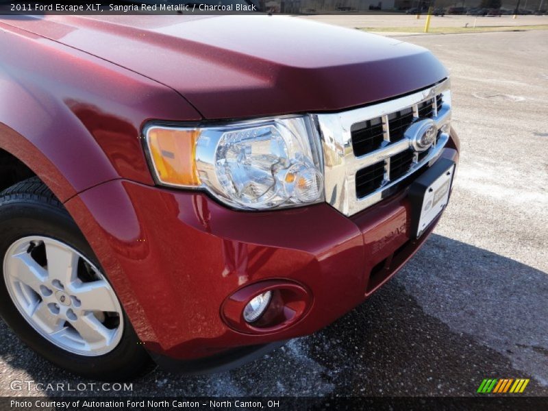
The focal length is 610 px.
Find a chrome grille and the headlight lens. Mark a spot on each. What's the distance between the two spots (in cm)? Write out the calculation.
Chrome grille: pixel (378, 146), depth ≈ 188.1 cm
Headlight lens: pixel (242, 162), depth ≈ 162.4 cm
Offset across the image ≈ 41.3 cm
Depth offset = 188.1 - 162.4 = 25.7 cm
Straight-line distance = √(offset across the image² + depth offset²) = √(41.3² + 25.7²) = 48.6 cm
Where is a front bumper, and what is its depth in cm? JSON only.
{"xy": [232, 255], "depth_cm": 157.8}
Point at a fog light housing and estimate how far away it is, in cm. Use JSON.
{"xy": [266, 306], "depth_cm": 174.9}
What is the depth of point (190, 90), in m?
1.598
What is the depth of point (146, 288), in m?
1.654
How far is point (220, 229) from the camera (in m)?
1.573
